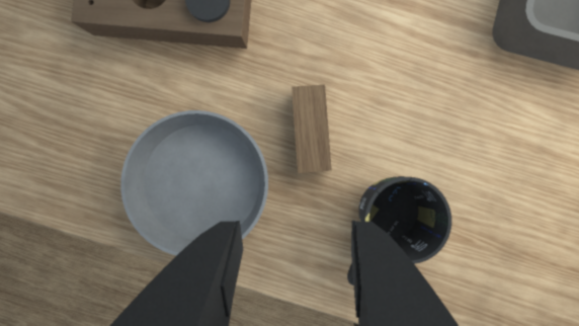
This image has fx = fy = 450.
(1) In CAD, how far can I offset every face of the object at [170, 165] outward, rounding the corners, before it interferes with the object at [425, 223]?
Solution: 0.09 m
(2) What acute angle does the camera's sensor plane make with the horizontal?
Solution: 1°
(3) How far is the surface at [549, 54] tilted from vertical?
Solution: 0°
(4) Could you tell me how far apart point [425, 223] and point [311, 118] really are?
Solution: 0.15 m
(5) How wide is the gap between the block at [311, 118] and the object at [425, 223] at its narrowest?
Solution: 0.04 m
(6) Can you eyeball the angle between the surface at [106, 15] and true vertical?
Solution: 90°
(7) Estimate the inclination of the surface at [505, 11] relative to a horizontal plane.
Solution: 90°
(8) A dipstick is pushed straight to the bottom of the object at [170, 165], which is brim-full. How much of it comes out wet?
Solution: 0.03 m
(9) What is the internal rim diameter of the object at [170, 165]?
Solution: 0.13 m
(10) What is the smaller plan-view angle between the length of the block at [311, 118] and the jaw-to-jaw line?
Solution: 86°
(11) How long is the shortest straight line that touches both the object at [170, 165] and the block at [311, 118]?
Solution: 0.03 m
